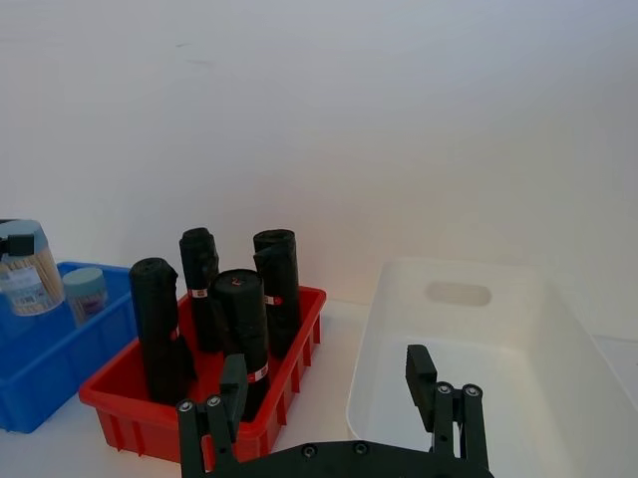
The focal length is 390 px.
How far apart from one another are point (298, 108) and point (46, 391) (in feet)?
1.443

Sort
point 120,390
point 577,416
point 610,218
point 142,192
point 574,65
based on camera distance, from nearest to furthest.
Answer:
1. point 577,416
2. point 120,390
3. point 574,65
4. point 610,218
5. point 142,192

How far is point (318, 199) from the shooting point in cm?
57.1

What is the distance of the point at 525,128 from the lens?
18.31 inches

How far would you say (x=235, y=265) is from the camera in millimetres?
656

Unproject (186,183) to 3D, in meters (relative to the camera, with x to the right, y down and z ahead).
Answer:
(-0.207, -0.088, 0.622)

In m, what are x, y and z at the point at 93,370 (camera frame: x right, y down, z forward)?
(-0.266, 0.156, 0.461)

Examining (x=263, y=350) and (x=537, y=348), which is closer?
(x=263, y=350)

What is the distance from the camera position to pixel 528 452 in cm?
35.9

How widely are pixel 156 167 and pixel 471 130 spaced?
47.1cm

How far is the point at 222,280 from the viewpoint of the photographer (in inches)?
13.69

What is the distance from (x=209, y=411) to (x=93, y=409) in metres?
0.366

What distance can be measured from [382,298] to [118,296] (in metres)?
0.382

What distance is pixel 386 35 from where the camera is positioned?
470mm

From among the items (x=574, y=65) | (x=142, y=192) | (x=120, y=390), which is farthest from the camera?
(x=142, y=192)

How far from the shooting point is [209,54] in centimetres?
53.8

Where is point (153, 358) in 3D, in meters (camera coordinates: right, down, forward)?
(-0.163, 0.119, 0.387)

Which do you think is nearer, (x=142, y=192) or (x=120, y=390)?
(x=120, y=390)

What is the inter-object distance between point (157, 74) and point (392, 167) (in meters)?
0.367

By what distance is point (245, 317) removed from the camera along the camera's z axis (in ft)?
1.094

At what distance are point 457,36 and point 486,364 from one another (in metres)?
0.388

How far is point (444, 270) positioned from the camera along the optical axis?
0.487 m
